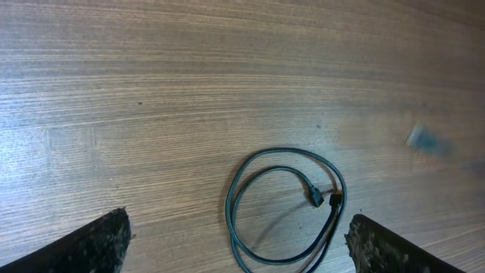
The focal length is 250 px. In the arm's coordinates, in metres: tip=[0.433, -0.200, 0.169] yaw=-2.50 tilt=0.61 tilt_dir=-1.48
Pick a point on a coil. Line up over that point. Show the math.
Coil: at (292, 150)
Where the gripper would land: (183, 175)
Offset right in the image ≈ 0.132 m
Offset up in the image ≈ 0.028 m
Image right, in the arm's axes = (cos(yaw), sin(yaw)) = (cos(-2.50), sin(-2.50)) = (-0.801, -0.598)
Image up, in the arm's axes = (-sin(yaw), cos(yaw)) = (0.598, -0.801)
Move = offset right × image right + offset up × image up = 0.132 × (-0.801, -0.598) + 0.028 × (0.598, -0.801) = (-0.089, -0.101) m
Goal = tip + move = (0.433, -0.200) + (-0.089, -0.101) = (0.344, -0.301) m
Length of the move = √((-0.089)² + (-0.101)²) = 0.135 m
Lined up before moving (within 0.02 m)? 0.135 ≥ 0.02, so no
